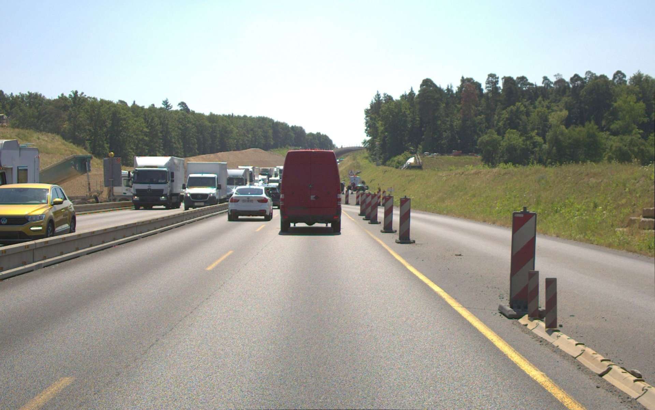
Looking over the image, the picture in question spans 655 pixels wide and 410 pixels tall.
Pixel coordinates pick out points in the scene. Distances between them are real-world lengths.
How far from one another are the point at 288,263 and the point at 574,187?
37801 millimetres

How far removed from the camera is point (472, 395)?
28.3 ft

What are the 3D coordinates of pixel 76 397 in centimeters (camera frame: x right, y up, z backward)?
(-179, -140, -841)

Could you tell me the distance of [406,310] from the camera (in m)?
14.4

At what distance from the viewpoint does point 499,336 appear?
12.0 metres

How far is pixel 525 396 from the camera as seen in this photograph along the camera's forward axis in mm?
8494

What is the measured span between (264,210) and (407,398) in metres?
40.3

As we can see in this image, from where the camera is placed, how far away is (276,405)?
26.7 feet

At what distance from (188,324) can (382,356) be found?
3.15 m

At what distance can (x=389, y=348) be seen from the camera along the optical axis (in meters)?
11.1

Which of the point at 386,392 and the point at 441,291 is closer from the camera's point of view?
the point at 386,392

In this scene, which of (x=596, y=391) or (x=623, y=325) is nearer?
(x=596, y=391)

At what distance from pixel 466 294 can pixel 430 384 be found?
7.53m

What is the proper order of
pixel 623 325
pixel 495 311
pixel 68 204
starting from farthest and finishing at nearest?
pixel 68 204, pixel 495 311, pixel 623 325

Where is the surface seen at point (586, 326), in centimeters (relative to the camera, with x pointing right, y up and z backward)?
(289, -138, -1292)

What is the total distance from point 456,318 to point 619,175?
1636 inches

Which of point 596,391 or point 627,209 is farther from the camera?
point 627,209

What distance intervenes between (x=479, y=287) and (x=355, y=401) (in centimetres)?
966

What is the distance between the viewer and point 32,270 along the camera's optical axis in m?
19.7

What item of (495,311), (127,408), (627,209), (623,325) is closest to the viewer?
(127,408)

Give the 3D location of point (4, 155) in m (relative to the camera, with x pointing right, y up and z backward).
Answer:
(-9.73, 1.37, -35.45)

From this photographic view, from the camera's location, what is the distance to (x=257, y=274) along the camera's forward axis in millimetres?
19755

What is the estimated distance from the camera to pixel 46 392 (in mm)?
8655
